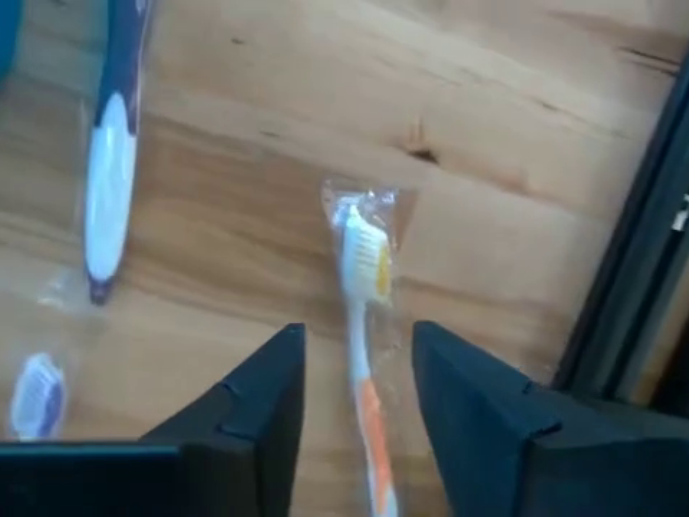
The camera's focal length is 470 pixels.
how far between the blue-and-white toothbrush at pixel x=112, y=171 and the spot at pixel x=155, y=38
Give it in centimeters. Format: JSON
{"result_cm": 5}
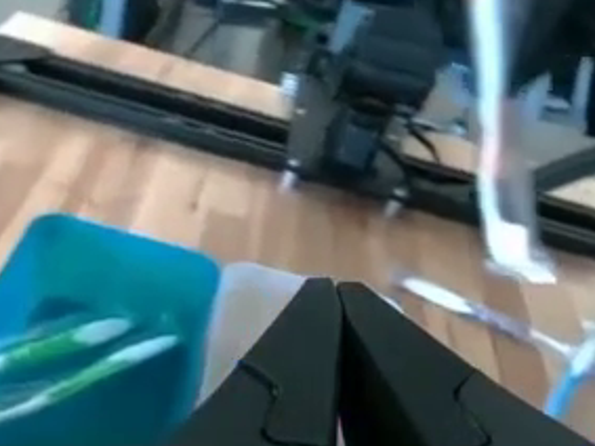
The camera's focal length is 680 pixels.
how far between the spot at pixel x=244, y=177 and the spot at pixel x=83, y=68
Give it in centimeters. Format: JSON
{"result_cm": 21}
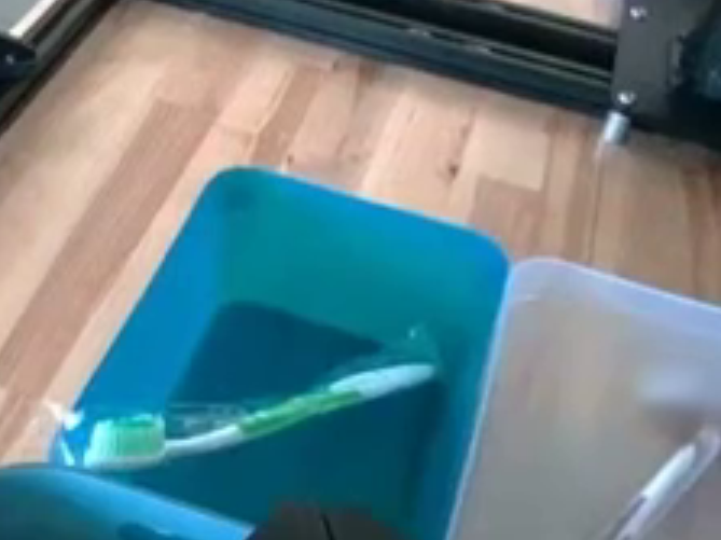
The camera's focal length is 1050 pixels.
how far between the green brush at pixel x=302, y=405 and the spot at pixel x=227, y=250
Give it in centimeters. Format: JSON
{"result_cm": 9}
